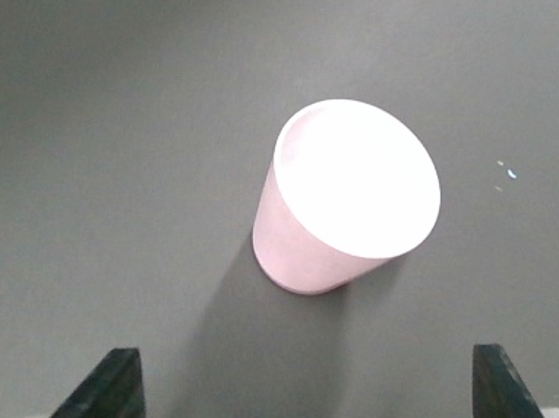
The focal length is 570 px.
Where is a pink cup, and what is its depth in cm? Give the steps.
Position in the image: (356, 221)
Opposite edges: (253, 231), (422, 147)
Apparent size = √((422 − 253)² + (231 − 147)²) = 189 px
True size ≈ 8.9 cm
Distance = focal length × true size / apparent size = 570 × 8.9 / 189 = 26.8 cm
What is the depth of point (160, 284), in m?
0.267
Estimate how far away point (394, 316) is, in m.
0.305
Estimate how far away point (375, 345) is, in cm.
29.3
